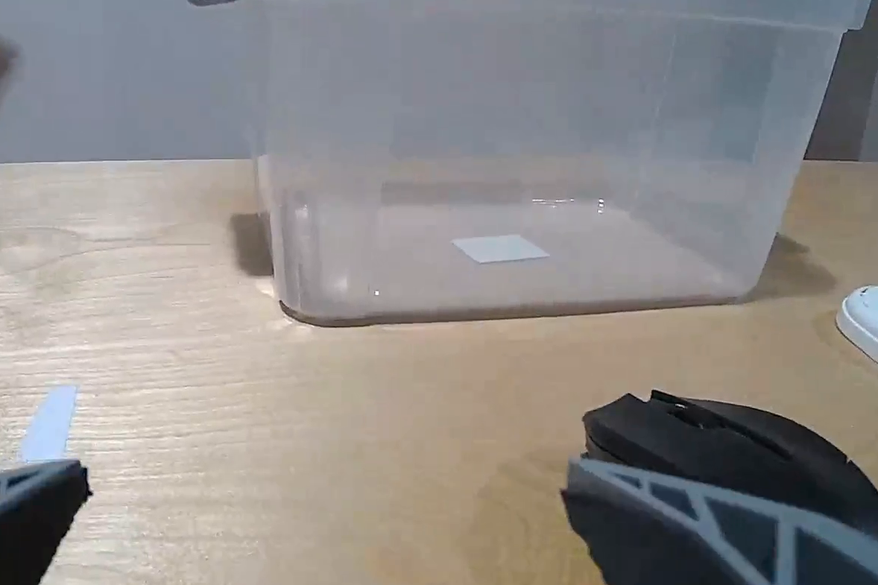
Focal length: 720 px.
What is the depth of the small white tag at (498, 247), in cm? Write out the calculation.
True size ≈ 3.4 cm
Opposite edges: (461, 251), (536, 245)
Size in the image = √((536 − 461)² + (251 − 245)²) = 75 px
Distance from the camera = focal length × true size / size in the image = 720 × 3.4 / 75 = 32.6 cm
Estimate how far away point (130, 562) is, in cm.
18.6
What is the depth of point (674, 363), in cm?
29.3
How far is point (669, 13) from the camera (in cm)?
27.1
